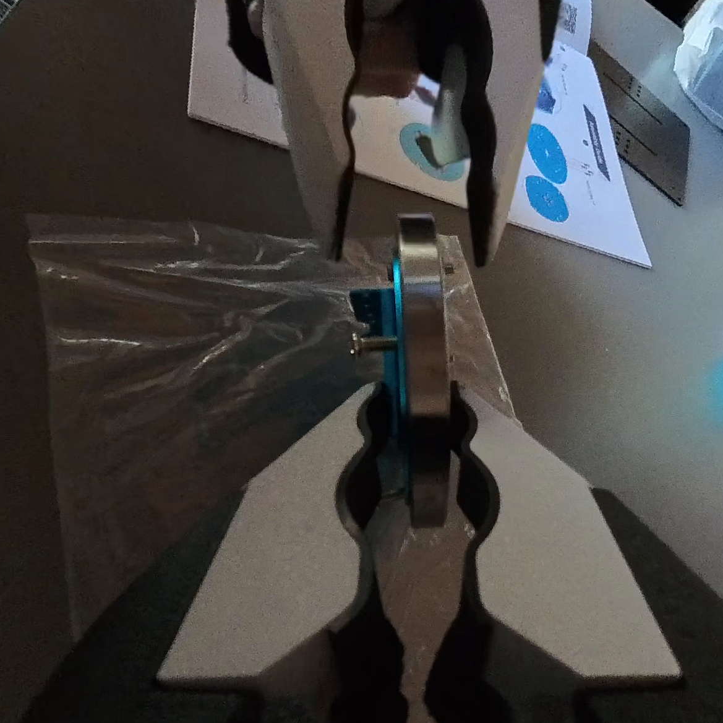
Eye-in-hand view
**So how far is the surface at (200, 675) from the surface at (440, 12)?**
8.5 inches

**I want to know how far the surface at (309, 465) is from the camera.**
4.0 inches

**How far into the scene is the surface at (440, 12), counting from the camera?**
7.7 inches

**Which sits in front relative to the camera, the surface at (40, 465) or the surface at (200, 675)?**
the surface at (200, 675)

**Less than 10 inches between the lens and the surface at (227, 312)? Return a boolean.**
true

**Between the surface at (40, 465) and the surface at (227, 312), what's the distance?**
3.1 inches

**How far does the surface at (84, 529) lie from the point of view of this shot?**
5.8 inches

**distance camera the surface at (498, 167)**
6.5 inches

